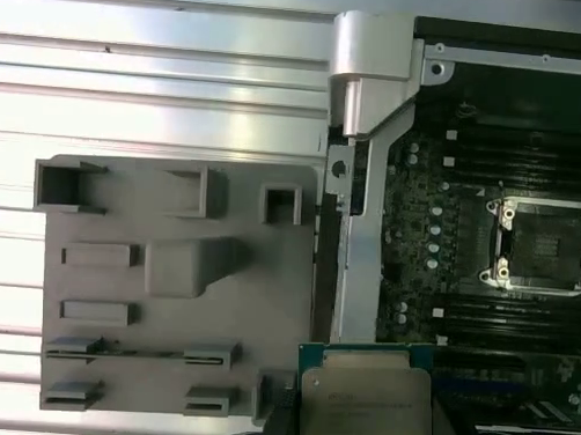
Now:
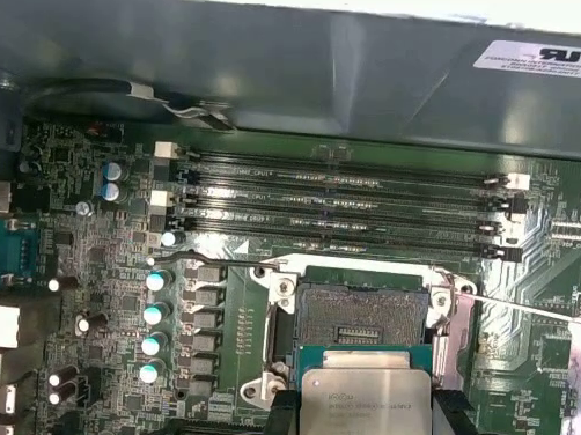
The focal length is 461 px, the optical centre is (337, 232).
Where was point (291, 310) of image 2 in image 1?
[509, 228]
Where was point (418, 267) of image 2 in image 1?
[580, 204]
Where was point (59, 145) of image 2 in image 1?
hidden
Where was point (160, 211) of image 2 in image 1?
[447, 169]
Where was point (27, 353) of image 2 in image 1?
hidden
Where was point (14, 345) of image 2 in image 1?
hidden
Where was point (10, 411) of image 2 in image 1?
hidden
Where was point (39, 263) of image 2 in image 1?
hidden
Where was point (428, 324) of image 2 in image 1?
out of view
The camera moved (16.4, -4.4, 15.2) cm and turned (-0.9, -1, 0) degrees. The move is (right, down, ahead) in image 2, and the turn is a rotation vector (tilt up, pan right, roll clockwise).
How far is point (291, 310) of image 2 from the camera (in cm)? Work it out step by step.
Same point in image 1: (509, 228)
Lens distortion: small
Corrected for the turn = (509, 228) rotated by (0.9, 1, 0) degrees = (518, 221)
Disparity in x = 518 - 291 = 227 px
Pixels from centre = 518 - 337 = 181 px
Depth = (focal length * move right - pixels from centre * move ahead) / disparity = (461 * 16.4 - 181 * 15.2) / 227 = (7560.4 - 2751.2) / 227 = 4809.2 / 227 = 21.2 cm
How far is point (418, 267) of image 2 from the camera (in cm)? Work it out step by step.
Same point in image 1: (580, 204)
Lens distortion: small
Corrected for the turn = (580, 204) rotated by (0.9, 1, 0) degrees = (591, 196)
Disparity in x = 591 - 418 = 173 px
Pixels from centre = 591 - 337 = 254 px
Depth = (focal length * move right - pixels from centre * move ahead) / disparity = (461 * 16.4 - 254 * 15.2) / 173 = (7560.4 - 3860.8) / 173 = 3699.6 / 173 = 21.4 cm
